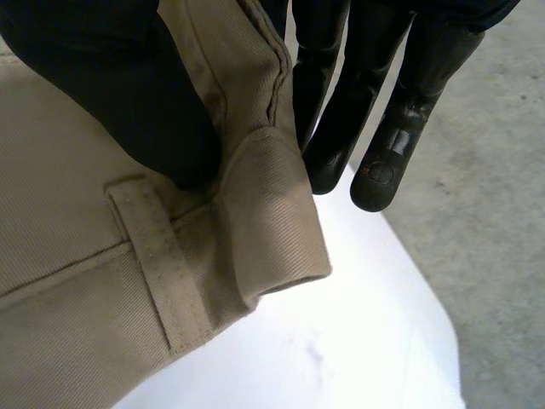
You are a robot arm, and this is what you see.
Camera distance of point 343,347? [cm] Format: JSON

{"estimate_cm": 29.8}

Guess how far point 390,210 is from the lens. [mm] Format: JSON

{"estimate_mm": 596}

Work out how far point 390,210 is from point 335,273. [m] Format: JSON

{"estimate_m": 0.288}

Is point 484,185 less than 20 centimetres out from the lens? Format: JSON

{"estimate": false}

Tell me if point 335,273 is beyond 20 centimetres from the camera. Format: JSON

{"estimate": true}

